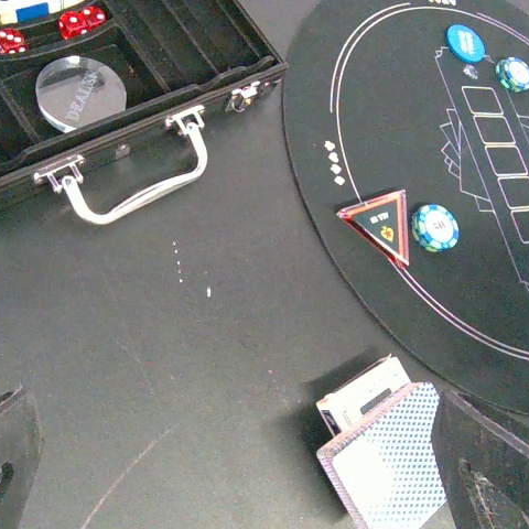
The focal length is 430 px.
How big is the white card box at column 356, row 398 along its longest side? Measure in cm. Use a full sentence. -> End to end, the white card box at column 356, row 398 spans about 6.8 cm.
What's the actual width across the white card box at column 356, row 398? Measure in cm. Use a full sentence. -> From the image, the width of the white card box at column 356, row 398 is estimated at 2.2 cm.
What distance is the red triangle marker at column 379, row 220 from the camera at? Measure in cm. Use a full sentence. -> The red triangle marker at column 379, row 220 has a depth from the camera of 35.2 cm.
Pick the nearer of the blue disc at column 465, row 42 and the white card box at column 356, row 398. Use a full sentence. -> Looking at the blue disc at column 465, row 42 and the white card box at column 356, row 398, what sits nearer the lens is the white card box.
